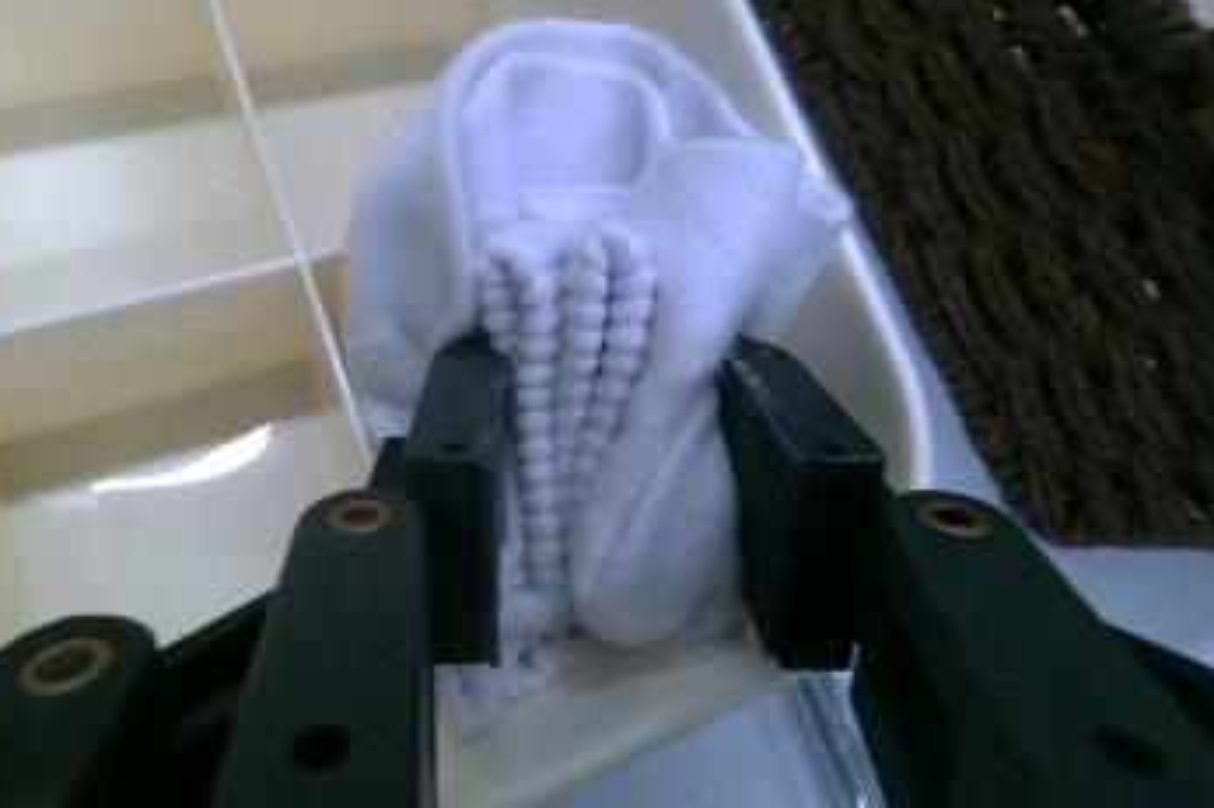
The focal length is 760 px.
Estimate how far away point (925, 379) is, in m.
0.185
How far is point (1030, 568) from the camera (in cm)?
6.1
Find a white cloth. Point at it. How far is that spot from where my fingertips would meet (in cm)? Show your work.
Where the fingertips would meet: at (598, 401), depth ~ 11.2 cm
White cloth: at (586, 222), depth ~ 8.8 cm
Ahead = object depth - fingertip depth = 8.8 - 11.2 = -2.4 cm
Right of the fingertips ~ -0.3 cm
Down from the fingertips ~ -2.1 cm
Straight-line distance = sqrt(ahead**2 + right**2 + down**2) = sqrt((-2.4)**2 + (-0.3)**2 + (-2.1)**2) = 3.2 cm
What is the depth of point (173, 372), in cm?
12.7
